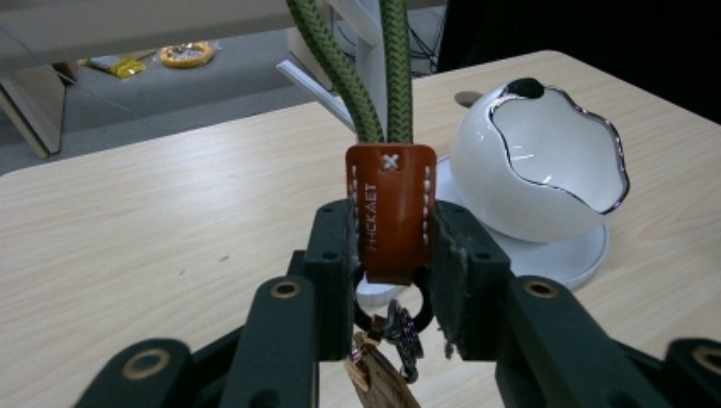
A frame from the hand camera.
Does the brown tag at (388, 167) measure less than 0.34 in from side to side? No
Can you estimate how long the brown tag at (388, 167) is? 1.6 in
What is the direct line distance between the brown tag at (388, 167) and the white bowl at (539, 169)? 11.2 in
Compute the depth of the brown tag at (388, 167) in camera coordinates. 3.8 in
